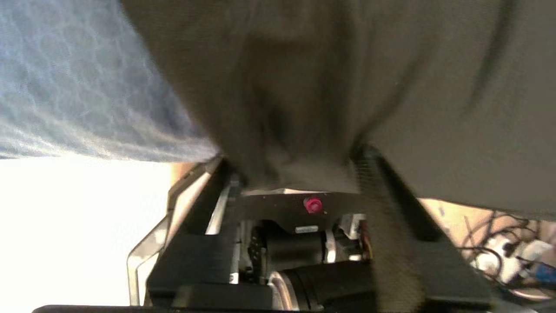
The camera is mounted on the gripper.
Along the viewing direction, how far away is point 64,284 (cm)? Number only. 65.2
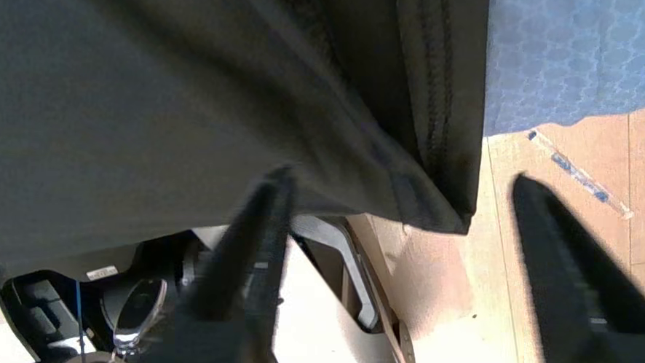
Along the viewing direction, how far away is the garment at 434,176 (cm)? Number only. 15.1
